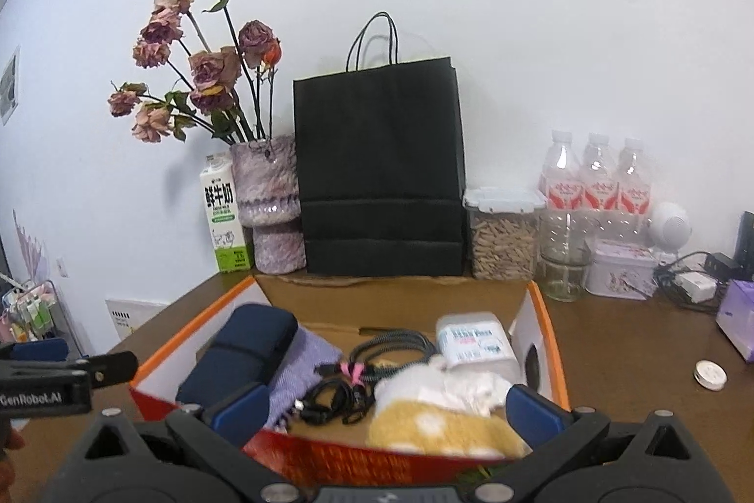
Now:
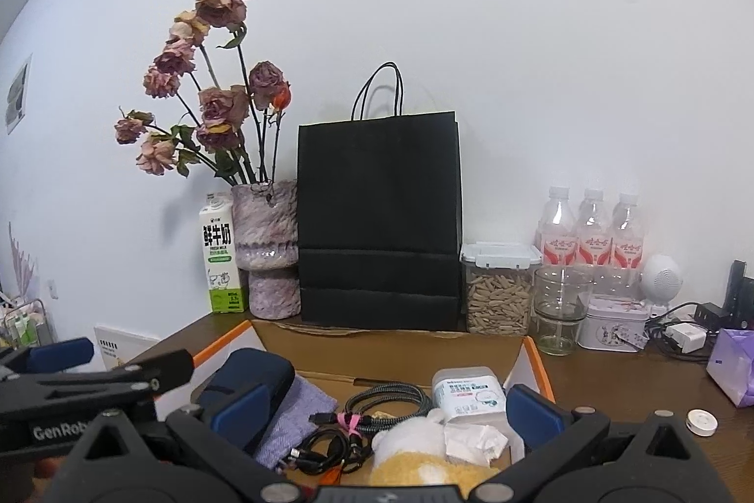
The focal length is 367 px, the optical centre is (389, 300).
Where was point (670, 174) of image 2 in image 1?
[677, 120]
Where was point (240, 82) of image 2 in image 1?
[229, 43]
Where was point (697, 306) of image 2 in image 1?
[707, 256]
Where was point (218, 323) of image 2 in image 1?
[225, 282]
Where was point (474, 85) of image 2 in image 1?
[471, 30]
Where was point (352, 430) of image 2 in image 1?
[355, 380]
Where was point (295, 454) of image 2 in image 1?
[300, 407]
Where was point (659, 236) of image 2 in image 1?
[667, 182]
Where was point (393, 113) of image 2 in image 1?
[389, 61]
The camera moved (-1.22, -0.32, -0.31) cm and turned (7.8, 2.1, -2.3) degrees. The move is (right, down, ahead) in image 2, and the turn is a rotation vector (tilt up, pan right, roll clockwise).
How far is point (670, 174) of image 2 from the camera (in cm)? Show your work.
Same point in image 1: (677, 120)
Lens distortion: too large to triangulate
Depth ≈ 46.6 cm
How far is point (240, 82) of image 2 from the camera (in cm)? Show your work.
Same point in image 1: (229, 43)
Lens distortion: too large to triangulate
Depth ≈ 61.4 cm
